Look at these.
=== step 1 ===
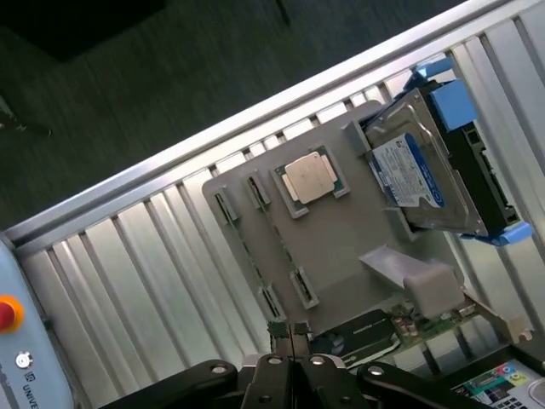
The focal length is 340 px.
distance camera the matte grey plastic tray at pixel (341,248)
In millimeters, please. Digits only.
349
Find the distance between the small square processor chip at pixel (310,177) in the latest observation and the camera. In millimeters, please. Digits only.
335
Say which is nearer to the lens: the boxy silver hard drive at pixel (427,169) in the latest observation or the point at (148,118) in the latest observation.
boxy silver hard drive at pixel (427,169) in the latest observation
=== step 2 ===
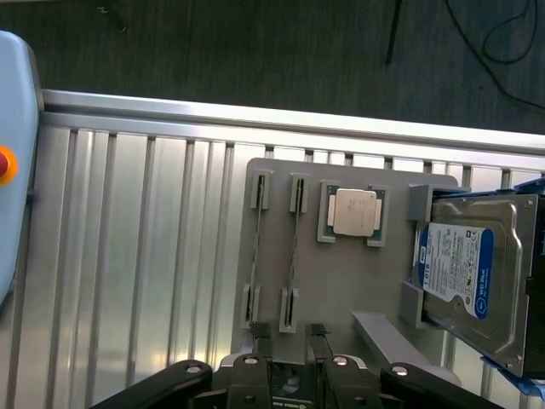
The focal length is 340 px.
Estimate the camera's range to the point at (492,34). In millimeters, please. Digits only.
1210
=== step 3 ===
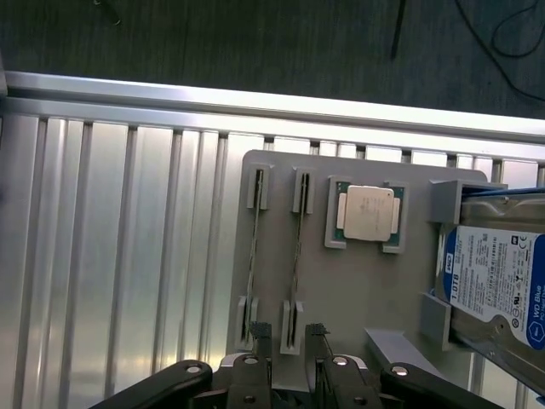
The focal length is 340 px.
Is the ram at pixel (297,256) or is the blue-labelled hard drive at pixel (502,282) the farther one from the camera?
ram
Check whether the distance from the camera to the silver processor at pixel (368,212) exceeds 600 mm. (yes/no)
No
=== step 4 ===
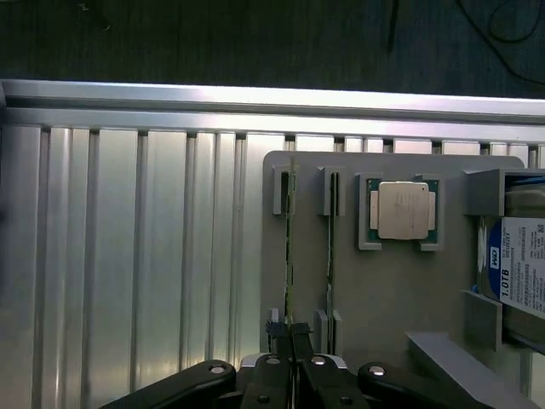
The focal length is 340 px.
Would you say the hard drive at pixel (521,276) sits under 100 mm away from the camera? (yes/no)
No
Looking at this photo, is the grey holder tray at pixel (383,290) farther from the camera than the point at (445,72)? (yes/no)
No
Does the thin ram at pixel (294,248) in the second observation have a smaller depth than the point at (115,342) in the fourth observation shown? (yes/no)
No
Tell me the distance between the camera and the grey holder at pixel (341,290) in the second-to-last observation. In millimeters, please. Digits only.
280
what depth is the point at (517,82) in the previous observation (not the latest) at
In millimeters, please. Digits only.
1160
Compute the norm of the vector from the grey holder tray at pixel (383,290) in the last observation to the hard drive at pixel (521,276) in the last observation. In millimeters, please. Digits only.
90
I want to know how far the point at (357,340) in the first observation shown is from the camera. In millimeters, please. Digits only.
291
